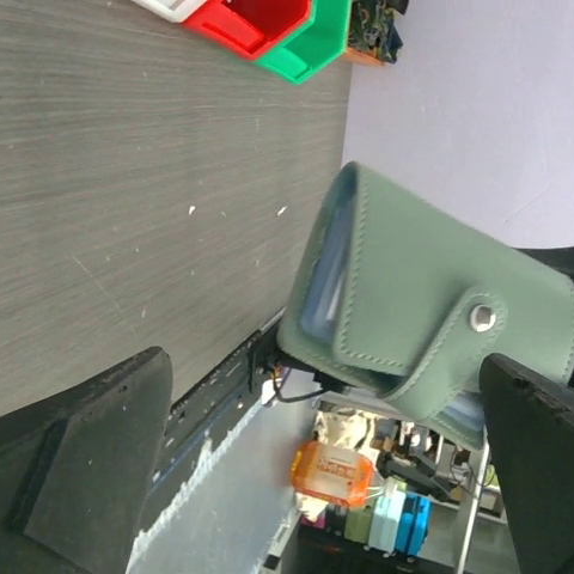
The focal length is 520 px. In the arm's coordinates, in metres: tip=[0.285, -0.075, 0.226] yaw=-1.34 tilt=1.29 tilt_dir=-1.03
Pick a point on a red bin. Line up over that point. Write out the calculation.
Red bin: at (248, 24)
Where the gripper would land: left of the picture
Offset right in the picture ≈ 0.314 m
Offset up in the picture ≈ 0.052 m
Picture right, in the arm's axes = (cos(yaw), sin(yaw)) = (cos(-1.34), sin(-1.34)) = (0.229, -0.973)
Picture up, in the arm's axes = (-sin(yaw), cos(yaw)) = (0.973, 0.229)
Move = offset right × picture right + offset up × picture up = 0.314 × (0.229, -0.973) + 0.052 × (0.973, 0.229) = (0.123, -0.294) m
Goal = tip + move = (0.285, -0.075) + (0.123, -0.294) = (0.408, -0.369) m
Distance to move = √(0.123² + (-0.294)²) = 0.319 m
Lined up before the move (within 0.02 m)? 0.319 ≥ 0.02, so no
